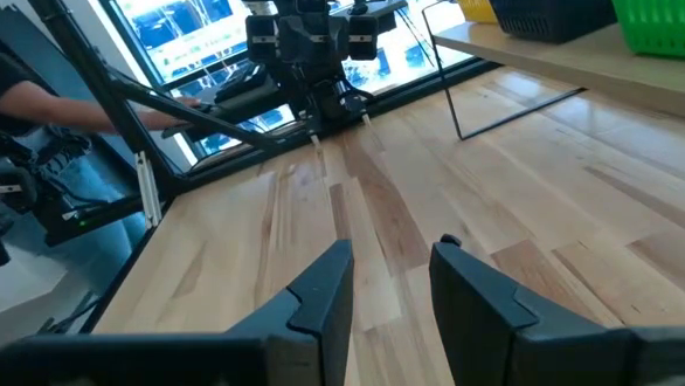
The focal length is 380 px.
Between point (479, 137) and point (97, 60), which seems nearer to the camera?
point (479, 137)

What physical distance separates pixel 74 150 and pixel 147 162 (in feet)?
0.80

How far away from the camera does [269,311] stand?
6.5 centimetres

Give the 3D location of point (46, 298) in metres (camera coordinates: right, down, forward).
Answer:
(-1.959, 0.700, 2.563)

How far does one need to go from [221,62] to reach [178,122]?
2603mm

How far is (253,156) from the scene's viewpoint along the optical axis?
77.2cm

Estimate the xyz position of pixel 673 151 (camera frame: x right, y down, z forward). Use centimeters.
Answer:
(32.0, -4.0, 35.0)

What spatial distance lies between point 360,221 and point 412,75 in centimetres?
50.6

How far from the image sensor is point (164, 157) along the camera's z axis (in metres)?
0.77

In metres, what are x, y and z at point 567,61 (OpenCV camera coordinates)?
(0.149, -0.087, 0.242)

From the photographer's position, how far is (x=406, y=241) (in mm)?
388

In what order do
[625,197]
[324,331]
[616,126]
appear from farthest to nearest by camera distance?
[616,126]
[625,197]
[324,331]

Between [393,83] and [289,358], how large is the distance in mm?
853

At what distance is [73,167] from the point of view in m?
0.85

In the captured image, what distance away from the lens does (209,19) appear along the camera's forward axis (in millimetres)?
2991

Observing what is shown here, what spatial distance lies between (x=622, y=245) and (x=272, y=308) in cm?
31.8

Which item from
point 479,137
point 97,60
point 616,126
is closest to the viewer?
point 616,126

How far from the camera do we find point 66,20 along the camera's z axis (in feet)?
1.99

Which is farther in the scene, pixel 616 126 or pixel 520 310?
pixel 616 126

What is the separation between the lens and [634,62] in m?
0.20

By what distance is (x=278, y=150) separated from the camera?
766 mm

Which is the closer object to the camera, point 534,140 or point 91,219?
point 534,140

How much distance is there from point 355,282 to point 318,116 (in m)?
0.47
